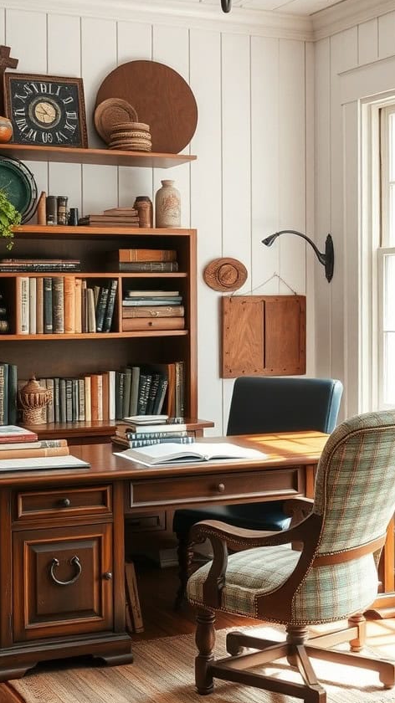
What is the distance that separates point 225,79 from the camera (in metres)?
5.21

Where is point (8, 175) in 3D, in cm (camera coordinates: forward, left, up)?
(463, 89, 83)

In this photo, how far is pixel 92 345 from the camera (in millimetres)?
4963

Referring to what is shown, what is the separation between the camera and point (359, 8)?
496 centimetres

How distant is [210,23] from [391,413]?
2.94 metres

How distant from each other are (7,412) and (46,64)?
1.71m

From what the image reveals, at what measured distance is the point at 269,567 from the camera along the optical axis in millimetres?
3144

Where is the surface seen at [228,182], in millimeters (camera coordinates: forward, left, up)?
(5231, -167, 899)

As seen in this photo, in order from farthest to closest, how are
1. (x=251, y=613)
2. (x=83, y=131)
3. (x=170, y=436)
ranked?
1. (x=83, y=131)
2. (x=170, y=436)
3. (x=251, y=613)

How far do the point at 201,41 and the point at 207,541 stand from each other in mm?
2585

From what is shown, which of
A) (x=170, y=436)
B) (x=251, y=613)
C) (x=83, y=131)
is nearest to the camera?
(x=251, y=613)

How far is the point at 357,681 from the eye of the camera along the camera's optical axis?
3329mm

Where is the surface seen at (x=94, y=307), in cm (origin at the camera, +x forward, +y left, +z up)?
(470, 49, 21)

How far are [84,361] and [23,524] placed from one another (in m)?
1.68

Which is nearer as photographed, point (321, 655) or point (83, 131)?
point (321, 655)

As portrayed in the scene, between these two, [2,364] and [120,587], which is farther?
[2,364]

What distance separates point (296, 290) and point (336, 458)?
263 centimetres

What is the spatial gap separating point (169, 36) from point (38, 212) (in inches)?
49.1

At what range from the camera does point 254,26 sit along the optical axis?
17.1 feet

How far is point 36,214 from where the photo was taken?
472cm

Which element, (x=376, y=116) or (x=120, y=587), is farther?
(x=376, y=116)

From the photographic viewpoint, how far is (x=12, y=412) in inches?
180

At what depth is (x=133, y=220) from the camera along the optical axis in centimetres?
475
